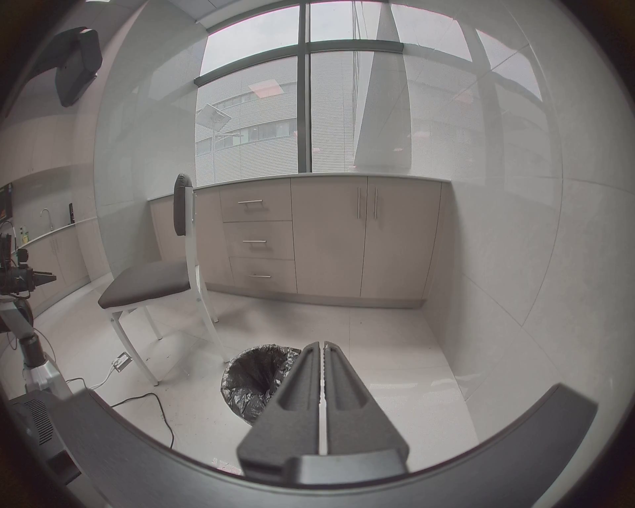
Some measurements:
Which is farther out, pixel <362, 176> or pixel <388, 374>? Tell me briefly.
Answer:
Out of pixel <362, 176> and pixel <388, 374>, the one further from the camera is pixel <362, 176>.
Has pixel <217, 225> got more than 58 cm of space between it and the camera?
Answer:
yep
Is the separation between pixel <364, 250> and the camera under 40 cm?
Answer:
nope
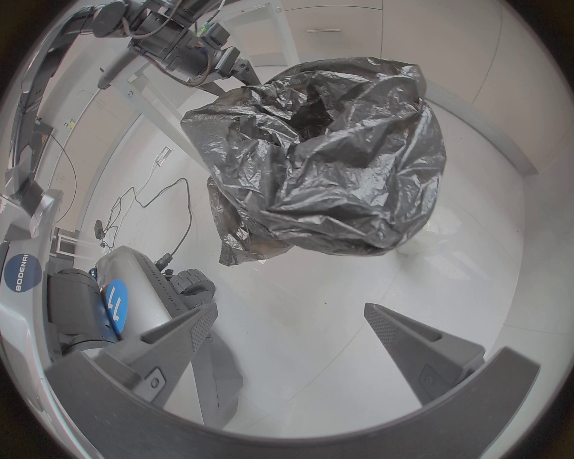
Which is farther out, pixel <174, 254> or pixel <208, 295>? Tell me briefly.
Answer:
Out of pixel <174, 254> and pixel <208, 295>, the one further from the camera is pixel <174, 254>.
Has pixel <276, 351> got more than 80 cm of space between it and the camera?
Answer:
nope
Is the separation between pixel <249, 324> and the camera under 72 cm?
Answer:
yep
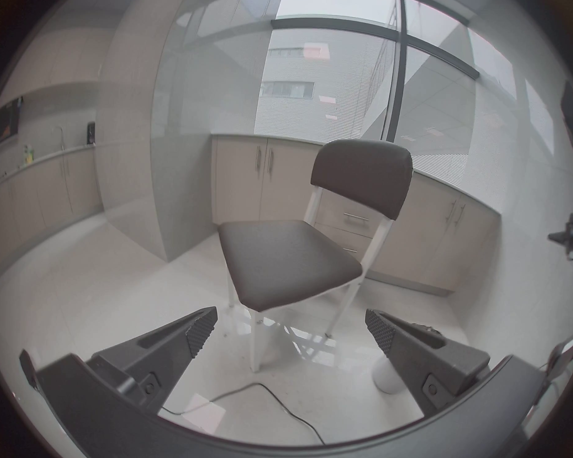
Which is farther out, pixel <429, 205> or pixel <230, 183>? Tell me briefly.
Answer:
Out of pixel <429, 205> and pixel <230, 183>, the one further from the camera is pixel <230, 183>.
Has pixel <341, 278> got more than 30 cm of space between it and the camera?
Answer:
yep
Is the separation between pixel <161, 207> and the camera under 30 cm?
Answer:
nope
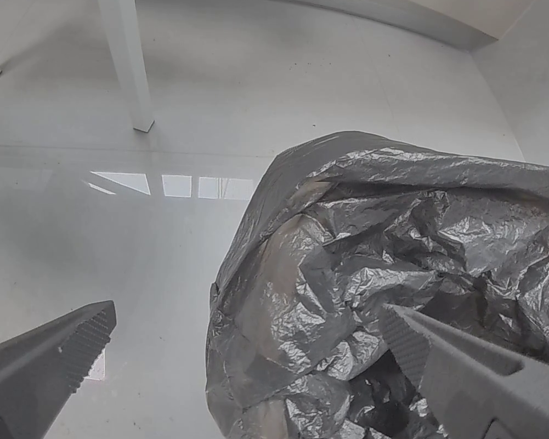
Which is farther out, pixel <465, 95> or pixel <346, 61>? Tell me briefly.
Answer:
Out of pixel <465, 95> and pixel <346, 61>, the one further from the camera is pixel <465, 95>.
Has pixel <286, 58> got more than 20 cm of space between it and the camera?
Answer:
yep
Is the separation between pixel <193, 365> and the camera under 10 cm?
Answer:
nope
